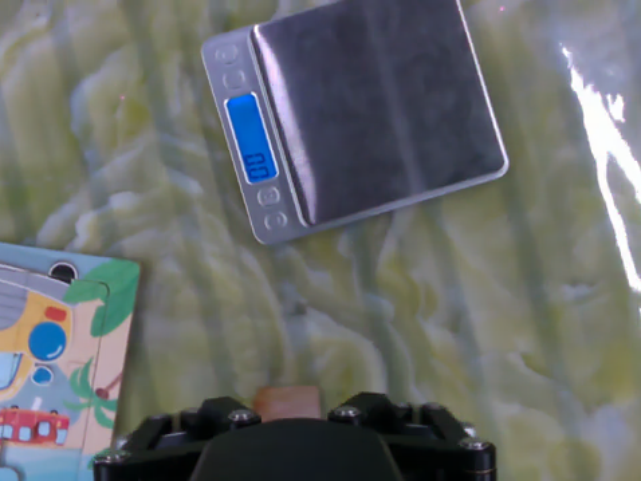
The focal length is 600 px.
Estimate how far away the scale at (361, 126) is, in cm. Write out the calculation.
Physical size ≈ 14.2 cm
Opposite edges: (229, 144), (480, 71)
Size in the image = √((480 − 229)² + (144 − 71)²) = 261 px
Depth = focal length × physical size ÷ size in the image = 600 × 14.2 ÷ 261 = 32.6 cm
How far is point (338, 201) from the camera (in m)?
0.331
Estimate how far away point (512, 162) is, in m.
0.342
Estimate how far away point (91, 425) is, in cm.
33.8
